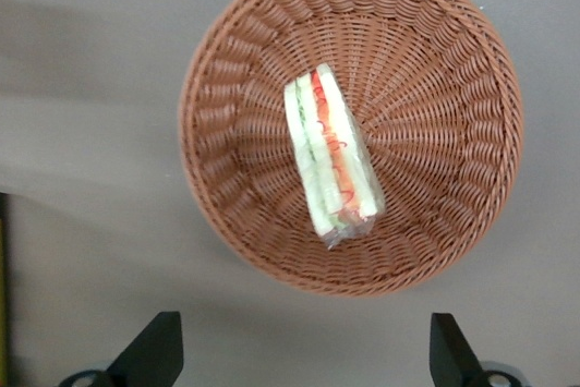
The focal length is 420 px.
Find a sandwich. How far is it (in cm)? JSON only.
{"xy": [331, 161], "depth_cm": 32.1}
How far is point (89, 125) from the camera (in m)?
0.424
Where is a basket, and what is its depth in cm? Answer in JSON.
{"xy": [458, 190], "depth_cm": 40.3}
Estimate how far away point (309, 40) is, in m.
0.384
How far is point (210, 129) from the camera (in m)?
0.386
